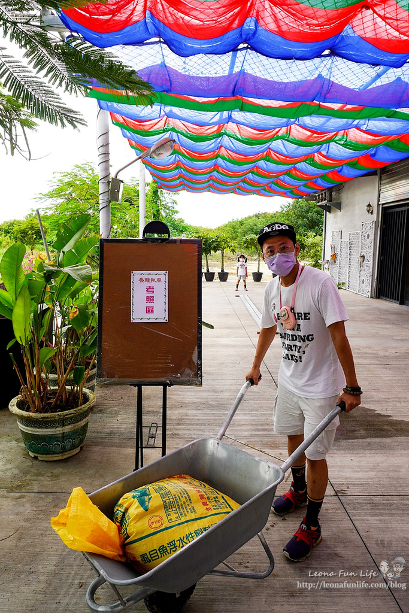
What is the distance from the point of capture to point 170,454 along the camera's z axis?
2092mm

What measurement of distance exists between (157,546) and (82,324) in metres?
1.98

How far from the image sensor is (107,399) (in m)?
4.54

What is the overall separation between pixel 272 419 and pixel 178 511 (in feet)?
8.02

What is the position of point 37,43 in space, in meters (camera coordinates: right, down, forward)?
(-0.45, -0.71, 1.12)

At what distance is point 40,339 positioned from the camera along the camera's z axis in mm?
3305

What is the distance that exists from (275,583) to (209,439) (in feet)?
2.52

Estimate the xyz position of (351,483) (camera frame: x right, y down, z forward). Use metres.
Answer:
(1.05, 1.27, 2.95)

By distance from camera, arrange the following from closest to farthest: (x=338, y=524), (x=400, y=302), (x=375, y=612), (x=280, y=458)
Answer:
(x=375, y=612) < (x=338, y=524) < (x=280, y=458) < (x=400, y=302)

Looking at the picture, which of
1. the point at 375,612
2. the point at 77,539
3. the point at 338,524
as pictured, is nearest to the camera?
the point at 77,539

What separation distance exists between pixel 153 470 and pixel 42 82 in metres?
1.68

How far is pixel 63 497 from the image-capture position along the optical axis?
2.75 m

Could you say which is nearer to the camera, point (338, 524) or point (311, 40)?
point (338, 524)

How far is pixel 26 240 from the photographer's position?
20.6 meters

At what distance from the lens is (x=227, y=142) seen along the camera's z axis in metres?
8.33

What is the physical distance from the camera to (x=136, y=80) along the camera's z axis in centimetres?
127

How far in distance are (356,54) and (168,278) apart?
2962 millimetres

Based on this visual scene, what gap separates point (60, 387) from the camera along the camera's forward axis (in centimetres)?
330

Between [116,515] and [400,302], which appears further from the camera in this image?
[400,302]

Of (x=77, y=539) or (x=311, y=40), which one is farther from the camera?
(x=311, y=40)

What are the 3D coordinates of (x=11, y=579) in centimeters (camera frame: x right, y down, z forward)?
(-97, 137, 208)

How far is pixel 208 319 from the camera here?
9.48 m

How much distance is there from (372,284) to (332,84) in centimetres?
946
